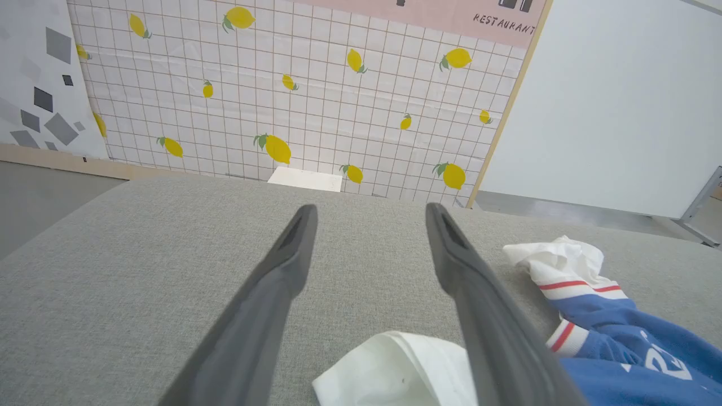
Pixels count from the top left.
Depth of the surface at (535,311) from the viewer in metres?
0.254 m
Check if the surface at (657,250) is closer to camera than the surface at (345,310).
no
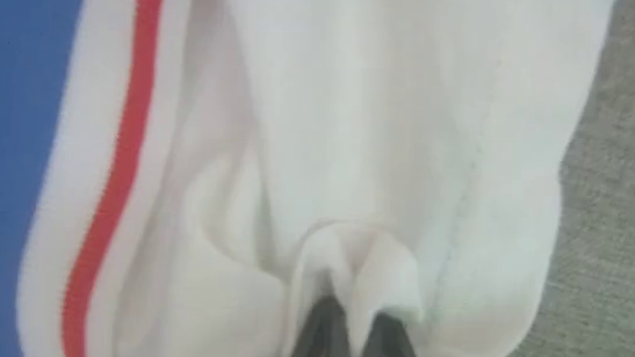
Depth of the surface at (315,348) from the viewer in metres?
0.085 m
